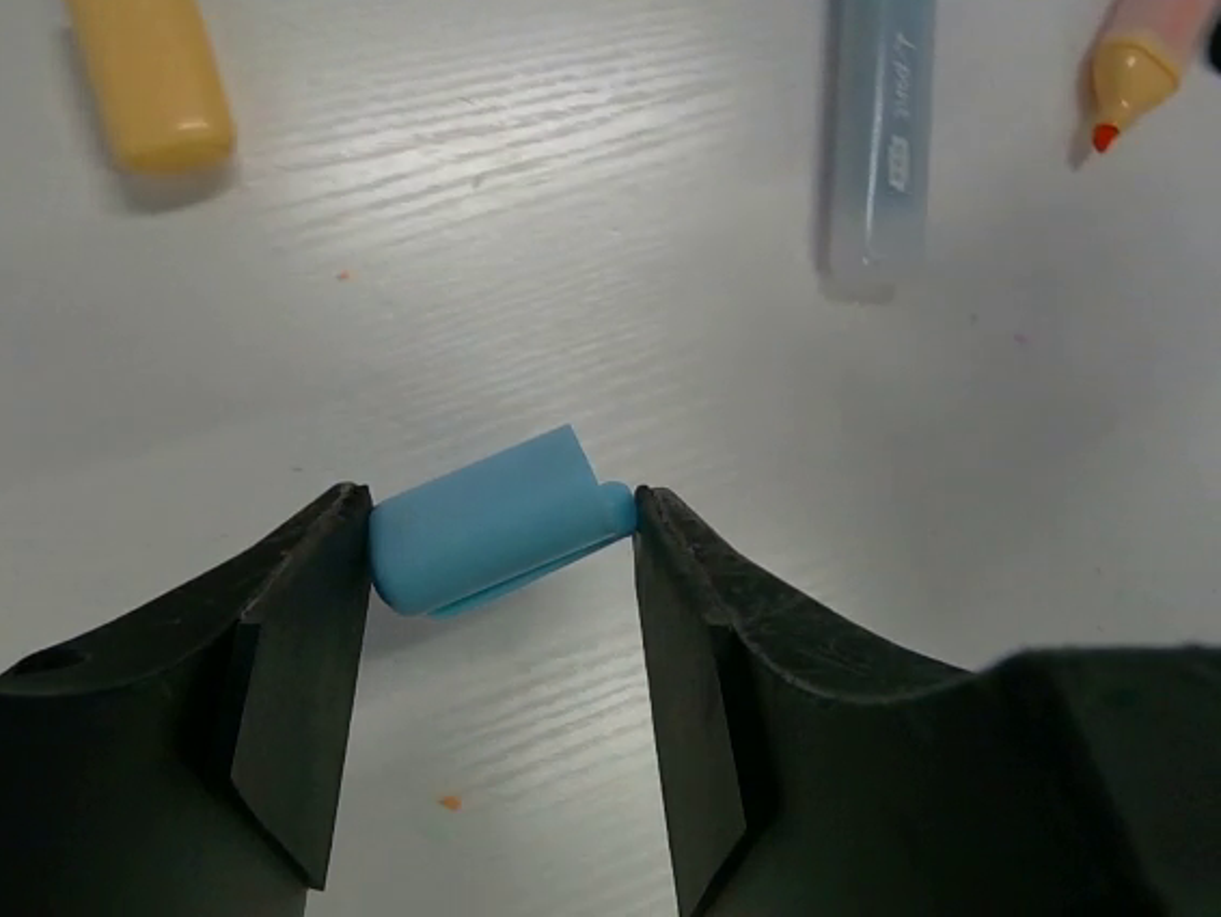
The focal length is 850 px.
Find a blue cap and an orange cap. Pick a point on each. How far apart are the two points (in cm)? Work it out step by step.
Blue cap: at (490, 529), depth ≈ 13.8 cm
Orange cap: at (149, 61), depth ≈ 15.8 cm
Difference across the image ≈ 10.8 cm
Depth difference = 15.8 - 13.8 = 2.0 cm
Distance = √(difference across the image² + depth difference²) = √(10.8² + 2.0²) = 11.0 cm
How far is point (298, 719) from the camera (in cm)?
9.6
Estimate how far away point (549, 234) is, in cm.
19.2
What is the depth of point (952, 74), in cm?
22.0
